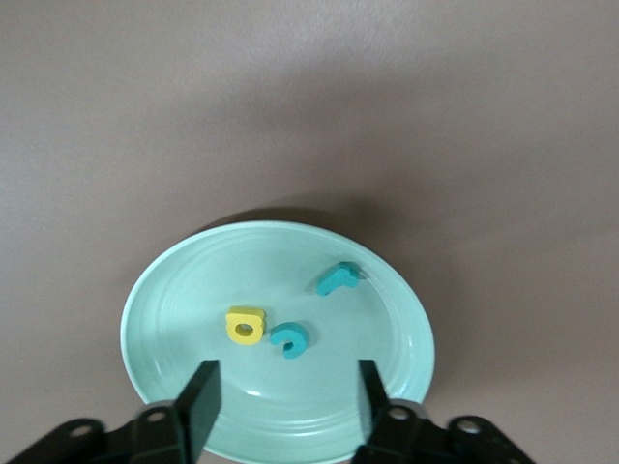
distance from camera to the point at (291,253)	8.9 inches
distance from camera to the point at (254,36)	7.3 inches
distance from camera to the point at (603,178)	8.2 inches
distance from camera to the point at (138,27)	7.4 inches
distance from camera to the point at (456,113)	7.8 inches
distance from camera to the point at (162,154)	8.3 inches
